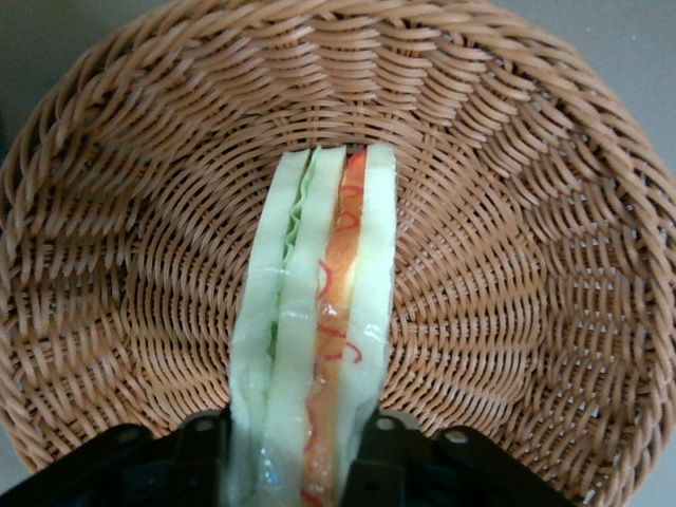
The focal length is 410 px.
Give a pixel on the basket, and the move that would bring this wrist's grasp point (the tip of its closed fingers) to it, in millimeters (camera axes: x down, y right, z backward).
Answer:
[528,211], offset (-74, 99, -26)

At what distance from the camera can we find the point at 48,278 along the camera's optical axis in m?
0.18

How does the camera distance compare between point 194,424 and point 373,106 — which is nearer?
point 194,424

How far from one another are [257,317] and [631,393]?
16.1 cm

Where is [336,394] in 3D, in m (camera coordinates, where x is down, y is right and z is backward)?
(0.039, -0.001, -0.118)

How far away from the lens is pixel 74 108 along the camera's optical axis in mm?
146

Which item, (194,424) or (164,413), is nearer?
(194,424)

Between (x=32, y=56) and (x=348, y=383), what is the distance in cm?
21.2

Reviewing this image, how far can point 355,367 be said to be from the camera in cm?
12.1

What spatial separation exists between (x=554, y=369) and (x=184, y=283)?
0.19 metres

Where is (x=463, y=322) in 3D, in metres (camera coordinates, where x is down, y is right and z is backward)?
(0.032, 0.061, -0.203)

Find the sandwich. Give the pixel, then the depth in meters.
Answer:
[322,306], 0.127 meters

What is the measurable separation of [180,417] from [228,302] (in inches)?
2.95

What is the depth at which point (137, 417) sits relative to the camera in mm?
218

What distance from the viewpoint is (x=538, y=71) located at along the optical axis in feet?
0.46

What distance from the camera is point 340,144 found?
188 millimetres

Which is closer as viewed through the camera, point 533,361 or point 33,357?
point 33,357

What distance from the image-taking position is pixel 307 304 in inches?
5.03

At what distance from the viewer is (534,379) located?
21.2cm
